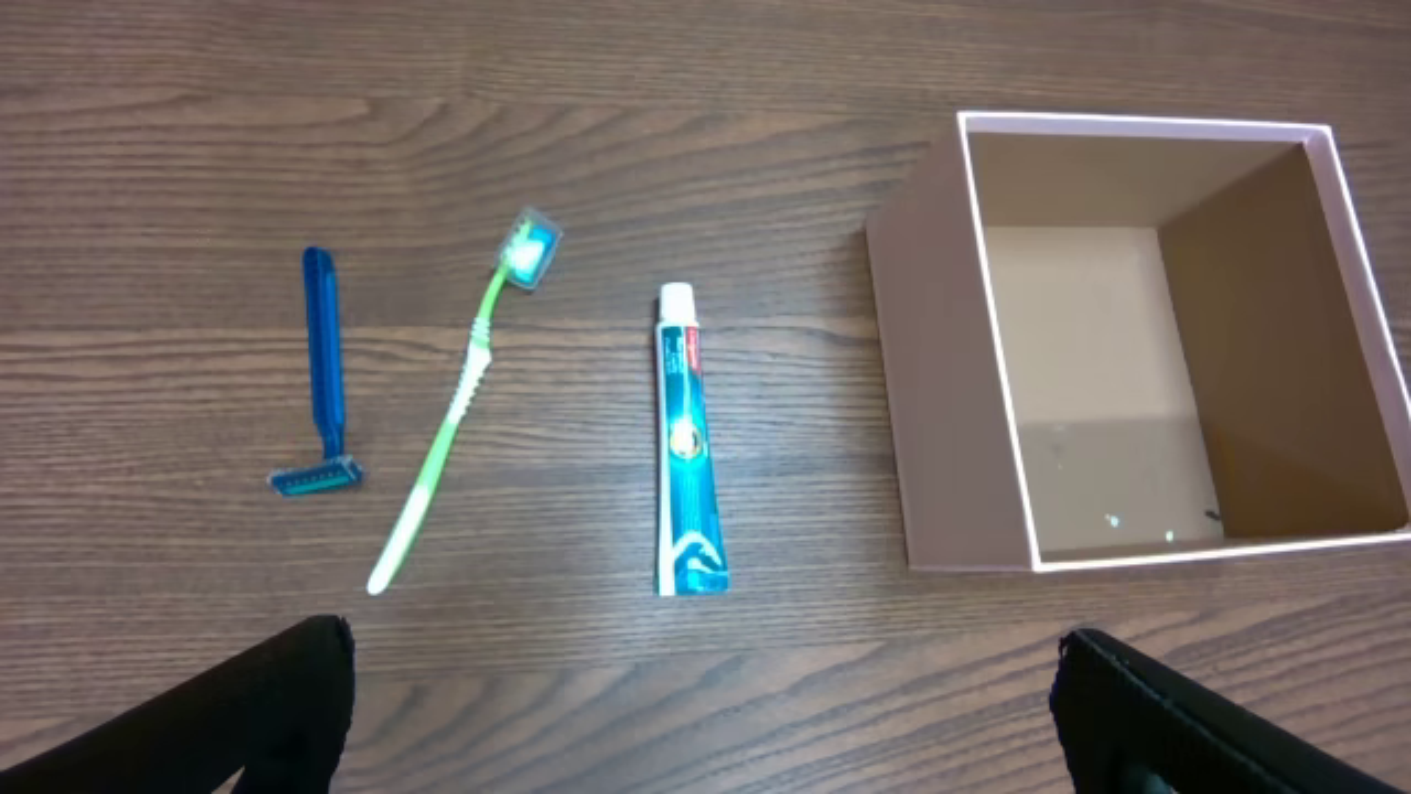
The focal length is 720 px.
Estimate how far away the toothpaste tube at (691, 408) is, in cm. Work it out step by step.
Actual size: about 14.1 cm
Endpoints: (690, 287), (693, 592)
Size in the image = sqrt((693 - 690)^2 + (592 - 287)^2) = 305 px
Depth = focal length * actual size / size in the image = 720 * 14.1 / 305 = 33.3 cm
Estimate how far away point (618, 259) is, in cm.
36.1
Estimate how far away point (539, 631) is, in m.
0.32
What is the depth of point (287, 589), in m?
0.30
